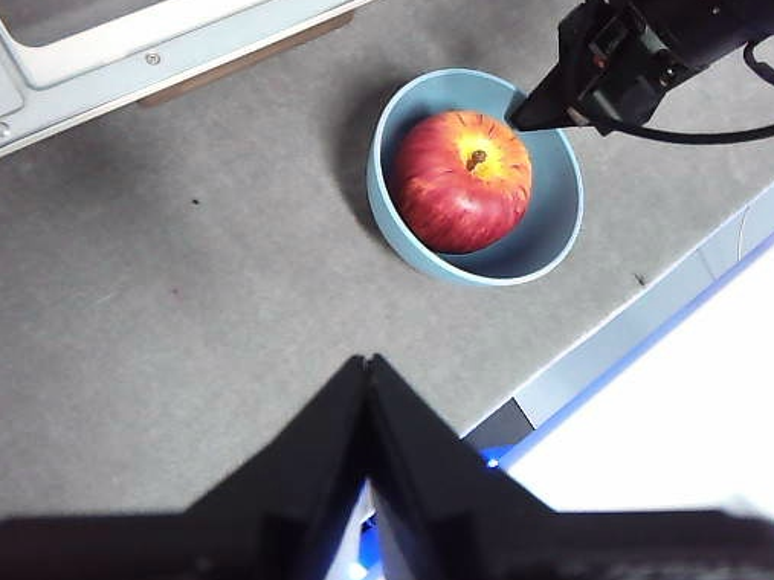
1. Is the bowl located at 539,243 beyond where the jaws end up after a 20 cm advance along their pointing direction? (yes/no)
Yes
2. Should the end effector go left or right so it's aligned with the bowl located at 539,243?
That's right.
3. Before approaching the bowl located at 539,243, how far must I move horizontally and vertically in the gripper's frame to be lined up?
Shift 9.4 cm right and 6.4 cm down.
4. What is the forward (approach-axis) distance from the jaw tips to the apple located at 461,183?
22.8 cm ahead.
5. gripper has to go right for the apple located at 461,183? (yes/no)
Yes
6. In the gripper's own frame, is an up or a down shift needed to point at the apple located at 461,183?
The gripper should go down.
